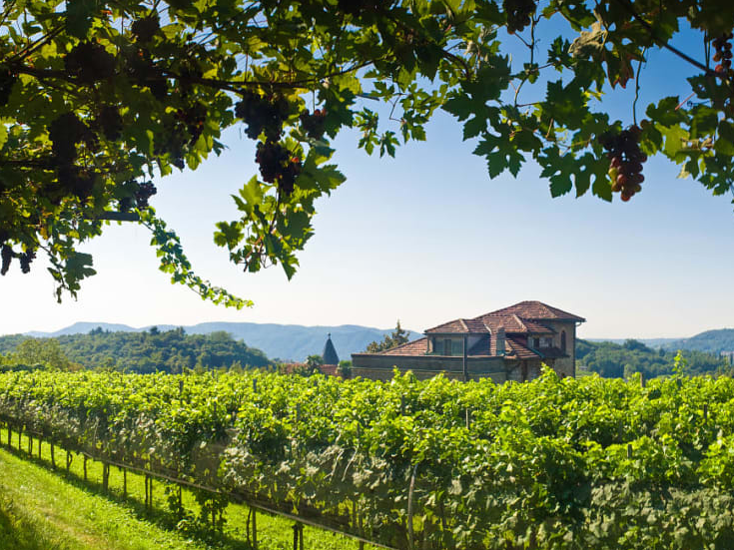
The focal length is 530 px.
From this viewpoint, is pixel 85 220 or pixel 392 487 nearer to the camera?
pixel 85 220

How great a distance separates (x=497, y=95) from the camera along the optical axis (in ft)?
4.29

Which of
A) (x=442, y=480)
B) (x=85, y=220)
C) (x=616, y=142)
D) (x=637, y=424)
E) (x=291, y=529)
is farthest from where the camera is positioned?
(x=291, y=529)

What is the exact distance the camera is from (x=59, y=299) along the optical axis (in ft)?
7.10

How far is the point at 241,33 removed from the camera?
1542 millimetres

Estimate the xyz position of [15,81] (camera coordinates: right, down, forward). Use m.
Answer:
(-1.06, -0.58, 1.62)

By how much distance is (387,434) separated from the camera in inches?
209

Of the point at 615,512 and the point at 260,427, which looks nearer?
the point at 615,512

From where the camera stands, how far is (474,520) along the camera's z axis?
4581mm

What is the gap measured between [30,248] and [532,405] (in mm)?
5877

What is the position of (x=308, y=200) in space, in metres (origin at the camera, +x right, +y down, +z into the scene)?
(-0.18, -0.23, 1.64)

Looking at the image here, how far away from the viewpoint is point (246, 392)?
28.0 ft

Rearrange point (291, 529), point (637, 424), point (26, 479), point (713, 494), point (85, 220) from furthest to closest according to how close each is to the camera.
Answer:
point (26, 479) → point (291, 529) → point (637, 424) → point (713, 494) → point (85, 220)

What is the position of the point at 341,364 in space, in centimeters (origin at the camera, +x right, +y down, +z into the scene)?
(-254, 889, 5230)

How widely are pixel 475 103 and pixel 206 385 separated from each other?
9.84 metres

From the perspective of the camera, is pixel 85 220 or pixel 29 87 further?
pixel 85 220

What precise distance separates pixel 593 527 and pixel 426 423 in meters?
2.67

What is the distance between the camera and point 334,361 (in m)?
71.5

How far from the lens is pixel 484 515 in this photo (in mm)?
4583

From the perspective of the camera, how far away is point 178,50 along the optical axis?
156 cm

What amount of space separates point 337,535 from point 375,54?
21.8ft

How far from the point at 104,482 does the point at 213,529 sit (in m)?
3.56

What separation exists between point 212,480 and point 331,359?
6461 centimetres
